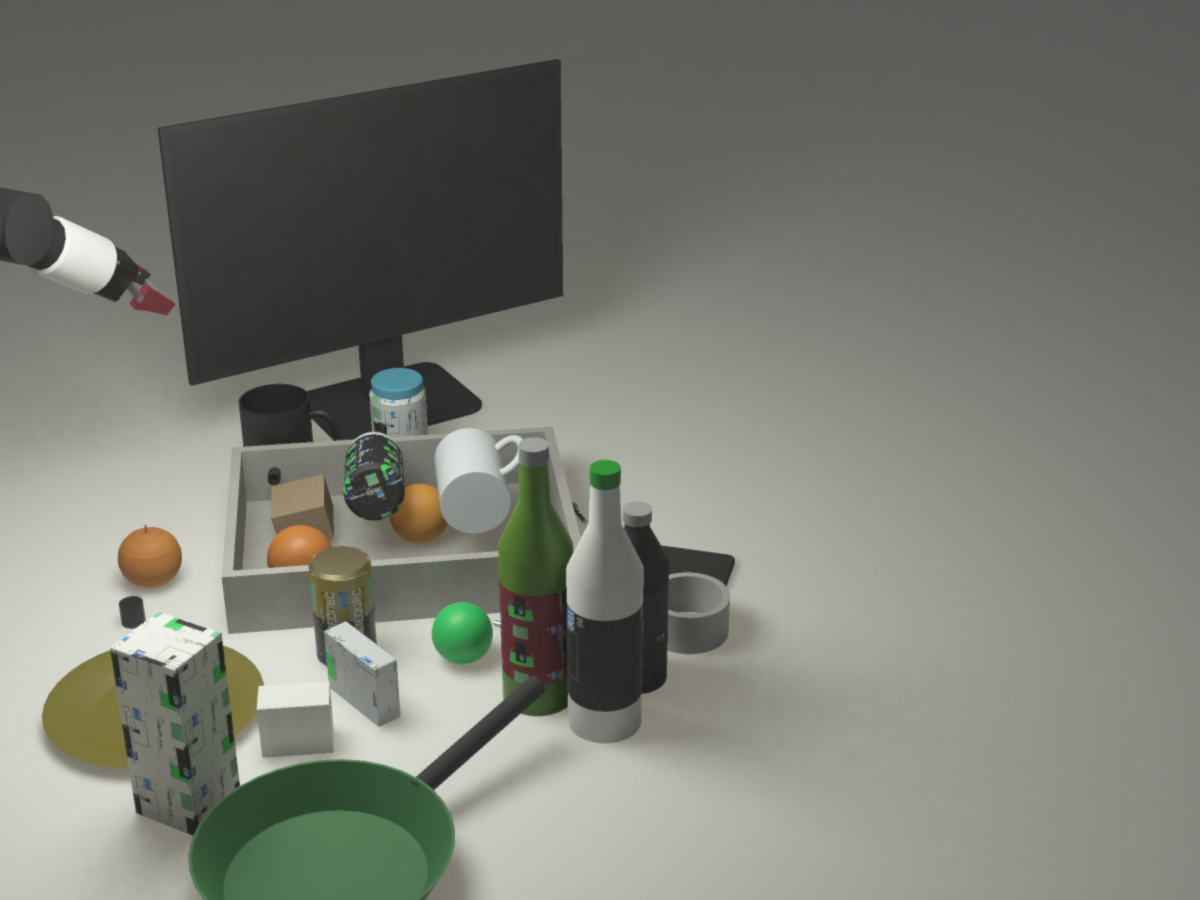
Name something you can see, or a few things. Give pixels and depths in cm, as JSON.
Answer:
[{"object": "ball", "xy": [462, 633], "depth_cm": 191.2}]

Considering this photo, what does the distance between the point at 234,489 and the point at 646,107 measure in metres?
1.773

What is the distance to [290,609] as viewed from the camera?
1999mm

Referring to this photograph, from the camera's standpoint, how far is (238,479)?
7.079 ft

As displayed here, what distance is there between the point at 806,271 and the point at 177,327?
3.270 ft

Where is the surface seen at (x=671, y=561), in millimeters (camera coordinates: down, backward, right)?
(132, -2121, 84)

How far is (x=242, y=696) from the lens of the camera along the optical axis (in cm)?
188.2

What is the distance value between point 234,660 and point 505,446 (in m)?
0.430

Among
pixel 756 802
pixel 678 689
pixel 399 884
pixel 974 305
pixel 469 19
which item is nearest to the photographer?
pixel 399 884

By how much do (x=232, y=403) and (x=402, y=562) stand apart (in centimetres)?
61.2

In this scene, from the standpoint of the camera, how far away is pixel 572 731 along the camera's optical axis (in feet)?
6.065

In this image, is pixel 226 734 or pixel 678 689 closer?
pixel 226 734

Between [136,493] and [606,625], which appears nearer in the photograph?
[606,625]

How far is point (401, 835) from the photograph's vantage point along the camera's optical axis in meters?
1.702

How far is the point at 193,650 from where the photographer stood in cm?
163.8

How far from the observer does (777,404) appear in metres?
2.495

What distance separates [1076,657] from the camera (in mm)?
1964

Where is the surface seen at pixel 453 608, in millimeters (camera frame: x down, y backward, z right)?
(170, -1930, -157)
